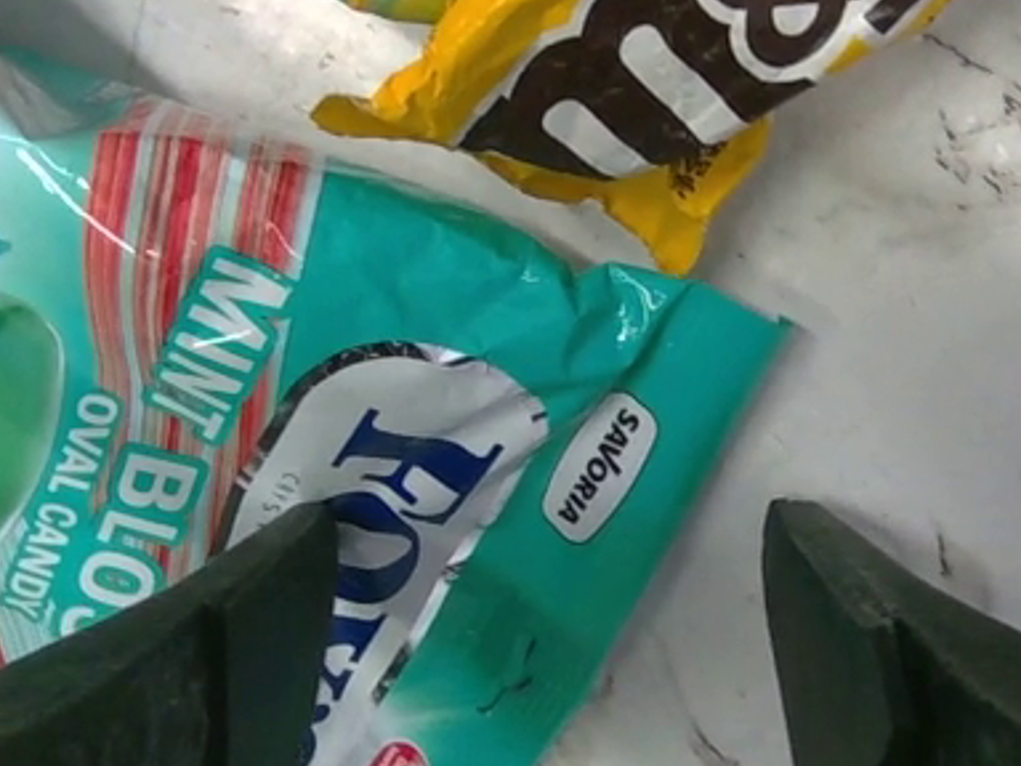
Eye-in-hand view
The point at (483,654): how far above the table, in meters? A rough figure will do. approximately 0.02 m
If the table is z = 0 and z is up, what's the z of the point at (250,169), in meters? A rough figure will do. approximately 0.03 m
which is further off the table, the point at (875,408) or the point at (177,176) the point at (177,176)
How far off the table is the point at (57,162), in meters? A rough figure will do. approximately 0.04 m
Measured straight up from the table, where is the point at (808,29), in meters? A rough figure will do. approximately 0.03 m
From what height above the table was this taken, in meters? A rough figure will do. approximately 0.14 m
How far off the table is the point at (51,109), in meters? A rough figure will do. approximately 0.03 m
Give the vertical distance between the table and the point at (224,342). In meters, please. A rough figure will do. approximately 0.03 m
